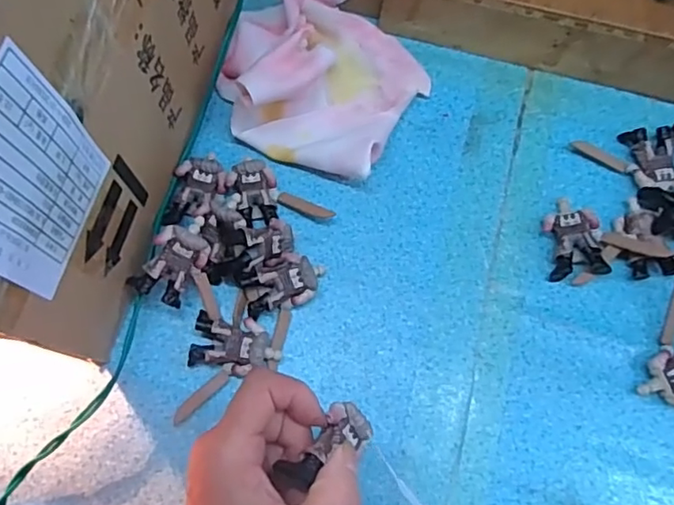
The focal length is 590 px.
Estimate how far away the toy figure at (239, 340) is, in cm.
38.9
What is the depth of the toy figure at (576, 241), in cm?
41.3
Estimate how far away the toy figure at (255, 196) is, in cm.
41.9
